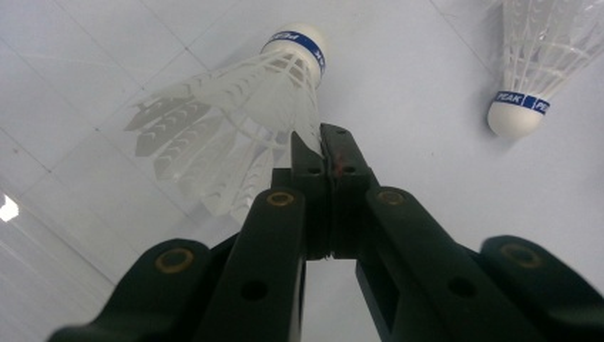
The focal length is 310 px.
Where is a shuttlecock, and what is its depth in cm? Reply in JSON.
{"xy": [242, 107], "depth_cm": 13.3}
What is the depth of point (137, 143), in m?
0.154
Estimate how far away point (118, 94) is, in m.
0.154
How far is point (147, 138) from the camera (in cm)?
15.1
